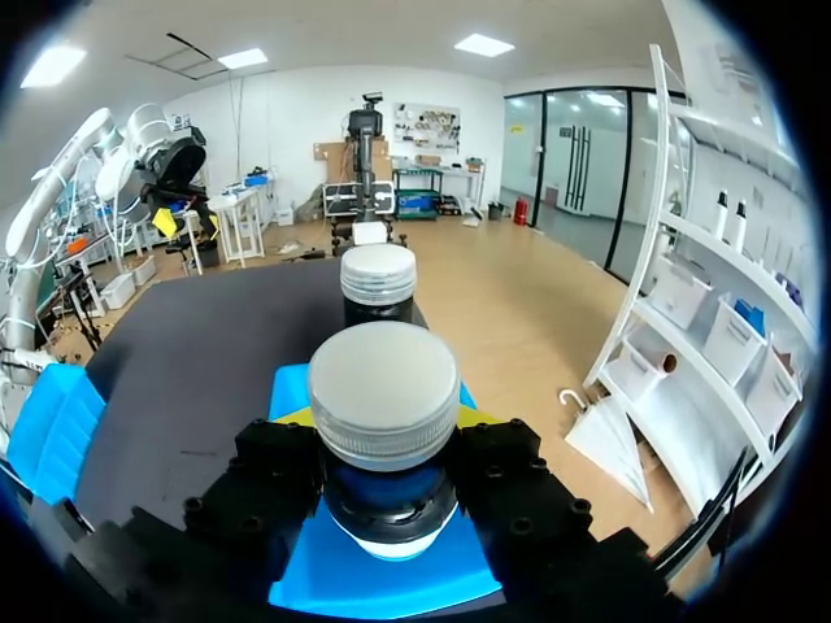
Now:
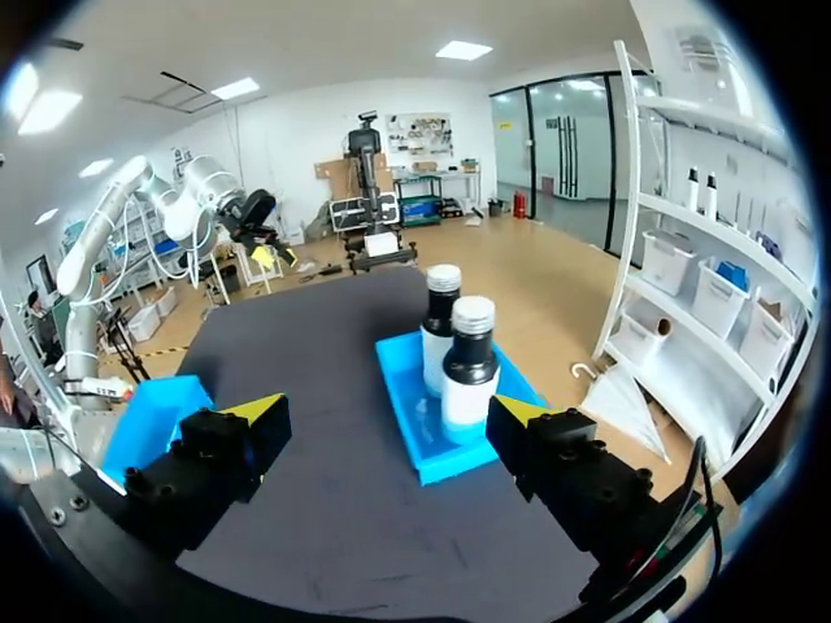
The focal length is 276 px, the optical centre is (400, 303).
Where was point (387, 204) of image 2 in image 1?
[383, 193]
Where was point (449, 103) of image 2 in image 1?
[463, 99]
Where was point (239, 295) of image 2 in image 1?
[216, 270]
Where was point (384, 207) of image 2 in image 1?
[379, 195]
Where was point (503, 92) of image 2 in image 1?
[519, 95]
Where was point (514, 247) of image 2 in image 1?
[511, 254]
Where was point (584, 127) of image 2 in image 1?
[599, 140]
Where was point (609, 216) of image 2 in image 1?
[614, 234]
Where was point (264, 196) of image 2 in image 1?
[185, 147]
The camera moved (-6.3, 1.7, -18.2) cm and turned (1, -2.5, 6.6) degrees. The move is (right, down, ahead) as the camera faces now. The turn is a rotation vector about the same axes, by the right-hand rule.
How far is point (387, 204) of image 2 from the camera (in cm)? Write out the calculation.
Match in image 1: (383, 193)
Lens distortion: small
Without the rotation = (383, 193) rotated by (-1, 2.5, -6.6) degrees = (383, 201)
Shift in x = 383 − 387 = -4 px, too small to triangulate
Estimated depth ≈ 354.9 cm
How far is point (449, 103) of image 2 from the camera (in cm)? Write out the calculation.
Match in image 1: (463, 99)
Lens distortion: too large to triangulate
Estimated depth ≈ 369.0 cm
